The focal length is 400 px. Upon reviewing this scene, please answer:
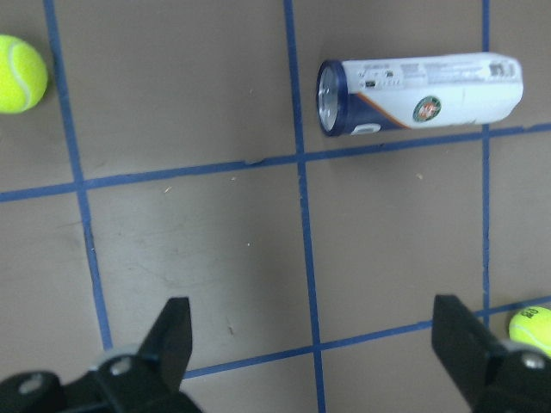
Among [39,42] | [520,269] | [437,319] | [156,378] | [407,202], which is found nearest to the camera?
[156,378]

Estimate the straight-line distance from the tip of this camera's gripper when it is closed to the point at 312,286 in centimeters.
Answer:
33.9

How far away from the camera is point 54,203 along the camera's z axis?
0.419 metres

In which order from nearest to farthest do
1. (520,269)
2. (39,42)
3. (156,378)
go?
1. (156,378)
2. (39,42)
3. (520,269)

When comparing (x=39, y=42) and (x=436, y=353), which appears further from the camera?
(x=39, y=42)

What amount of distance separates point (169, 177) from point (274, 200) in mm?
119

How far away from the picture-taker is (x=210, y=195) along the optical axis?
44.9cm

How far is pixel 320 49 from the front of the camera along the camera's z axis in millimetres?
449

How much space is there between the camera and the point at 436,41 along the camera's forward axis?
475mm

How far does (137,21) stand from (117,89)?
0.071m

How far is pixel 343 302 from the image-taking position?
1.651ft

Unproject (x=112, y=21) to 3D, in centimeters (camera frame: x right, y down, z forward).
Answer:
(-17.1, -18.5, 40.3)

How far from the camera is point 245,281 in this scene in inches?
18.64

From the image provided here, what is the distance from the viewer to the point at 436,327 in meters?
0.143

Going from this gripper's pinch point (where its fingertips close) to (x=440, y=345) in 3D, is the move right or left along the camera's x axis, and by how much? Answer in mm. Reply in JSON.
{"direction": "right", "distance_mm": 42}

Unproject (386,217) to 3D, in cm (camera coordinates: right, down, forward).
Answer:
(12.9, 1.5, 49.6)

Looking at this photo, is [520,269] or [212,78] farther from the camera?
[520,269]

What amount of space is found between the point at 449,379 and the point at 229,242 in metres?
0.364

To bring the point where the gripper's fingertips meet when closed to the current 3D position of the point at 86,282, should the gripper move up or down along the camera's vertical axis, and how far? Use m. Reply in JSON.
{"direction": "down", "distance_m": 0.046}

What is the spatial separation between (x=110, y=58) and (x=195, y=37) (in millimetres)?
89

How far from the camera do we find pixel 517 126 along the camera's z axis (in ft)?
1.686

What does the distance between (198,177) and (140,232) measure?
87mm

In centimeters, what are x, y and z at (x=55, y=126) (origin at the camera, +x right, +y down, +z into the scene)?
(-23.0, -8.1, 40.8)

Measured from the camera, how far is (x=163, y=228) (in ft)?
1.460

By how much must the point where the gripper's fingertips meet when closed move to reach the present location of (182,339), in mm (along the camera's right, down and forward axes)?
(-44, 6, -27)

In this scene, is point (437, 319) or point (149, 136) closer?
point (437, 319)

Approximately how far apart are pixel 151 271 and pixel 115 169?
0.119 meters
